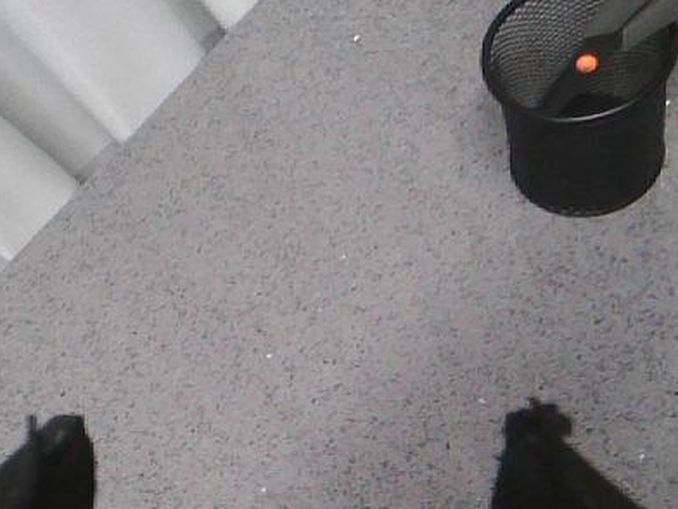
> Please determine whether pixel column 260, row 180 is closer to the camera than pixel column 493, row 378.
nope
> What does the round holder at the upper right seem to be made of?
Black metal mesh
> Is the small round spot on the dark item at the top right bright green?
No, the small round spot is orange.
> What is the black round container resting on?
The black container is on a grey speckled surface.
> From the camera, how far is pixel column 229, row 288?
51.3 cm
> Of pixel column 234, row 14 and the bucket seen at column 585, row 116, which lies nearer to the camera?
the bucket seen at column 585, row 116
